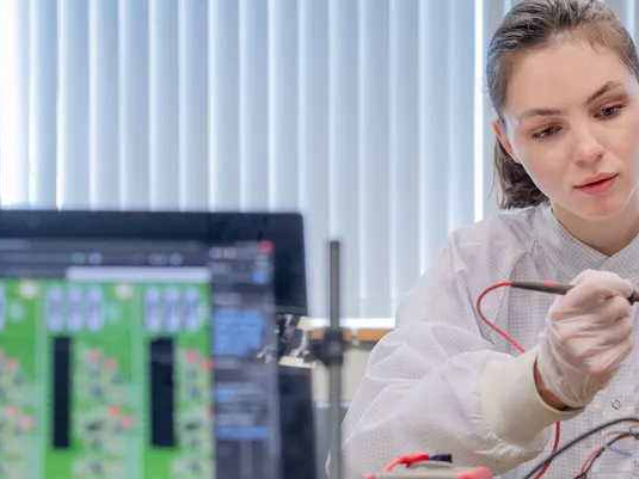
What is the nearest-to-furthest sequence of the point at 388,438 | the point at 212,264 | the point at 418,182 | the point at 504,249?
1. the point at 212,264
2. the point at 388,438
3. the point at 504,249
4. the point at 418,182

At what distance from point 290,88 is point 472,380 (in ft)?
5.64

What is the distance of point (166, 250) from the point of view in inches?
24.5

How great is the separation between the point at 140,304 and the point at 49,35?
89.9 inches

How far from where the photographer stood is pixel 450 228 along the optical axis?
8.59ft

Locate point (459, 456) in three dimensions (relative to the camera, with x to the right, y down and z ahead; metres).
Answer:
(0.14, 0.22, 1.02)

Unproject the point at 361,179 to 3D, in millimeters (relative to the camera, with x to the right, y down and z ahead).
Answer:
(108, -155, 2642)

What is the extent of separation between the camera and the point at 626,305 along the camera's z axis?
92 centimetres

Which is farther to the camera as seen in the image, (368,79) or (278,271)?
(368,79)

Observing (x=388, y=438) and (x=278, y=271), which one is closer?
(x=278, y=271)

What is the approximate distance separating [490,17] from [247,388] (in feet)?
7.04

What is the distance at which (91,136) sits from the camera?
2.73 meters

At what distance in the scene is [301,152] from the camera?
265 centimetres

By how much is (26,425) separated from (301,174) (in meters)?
2.06

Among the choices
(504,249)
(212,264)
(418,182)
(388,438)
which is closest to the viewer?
(212,264)

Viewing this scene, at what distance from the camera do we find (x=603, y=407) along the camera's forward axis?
1.31 meters

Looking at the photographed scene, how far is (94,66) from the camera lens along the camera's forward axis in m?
2.73

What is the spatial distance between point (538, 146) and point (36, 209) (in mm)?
777

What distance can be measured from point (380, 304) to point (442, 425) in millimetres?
1606

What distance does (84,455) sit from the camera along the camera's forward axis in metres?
0.61

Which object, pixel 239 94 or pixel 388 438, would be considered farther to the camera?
pixel 239 94

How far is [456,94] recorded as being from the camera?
2.62m

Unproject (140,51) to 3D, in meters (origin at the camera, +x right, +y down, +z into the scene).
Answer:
(-0.46, -0.49, 2.71)
